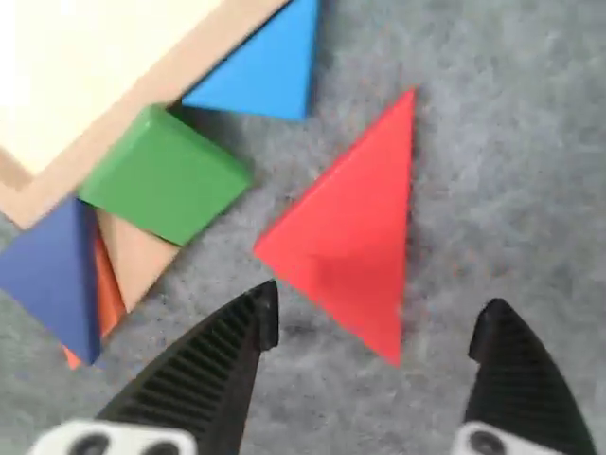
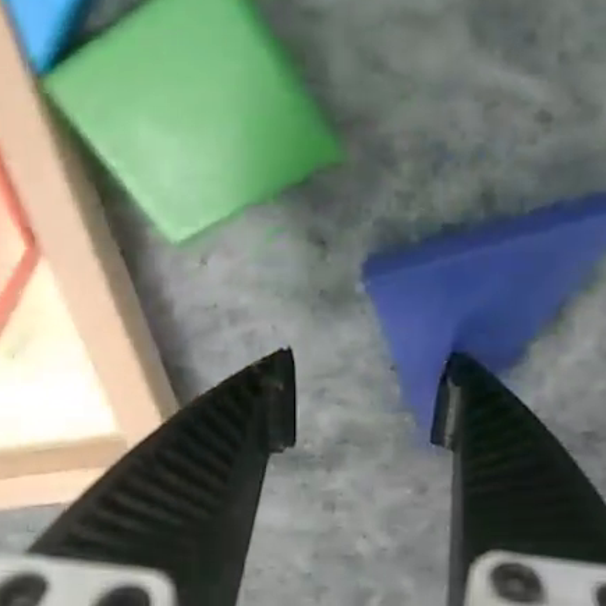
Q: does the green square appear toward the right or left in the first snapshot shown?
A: Left
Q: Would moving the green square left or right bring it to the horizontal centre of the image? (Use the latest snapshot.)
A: Right
